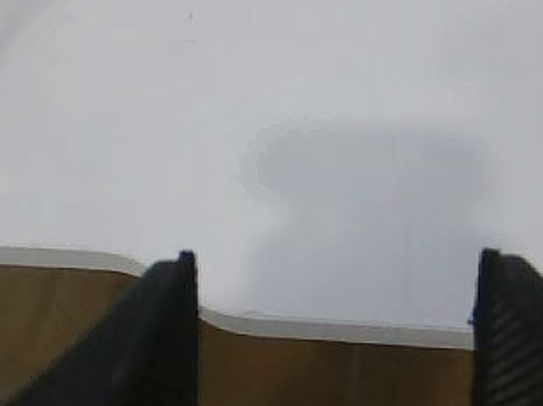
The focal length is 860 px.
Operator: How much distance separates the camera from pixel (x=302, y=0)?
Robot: Estimated at 427 mm.
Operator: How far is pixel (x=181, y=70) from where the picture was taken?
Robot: That's 410 mm.
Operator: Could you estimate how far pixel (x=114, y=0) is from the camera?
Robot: The camera is 437 mm from pixel (x=114, y=0).
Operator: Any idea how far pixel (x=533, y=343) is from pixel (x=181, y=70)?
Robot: ~335 mm
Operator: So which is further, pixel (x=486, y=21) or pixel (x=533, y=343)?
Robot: Pixel (x=486, y=21), I'd say.
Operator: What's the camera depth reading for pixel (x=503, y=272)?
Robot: The depth is 109 mm.
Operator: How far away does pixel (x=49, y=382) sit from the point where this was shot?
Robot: Looks like 89 mm.
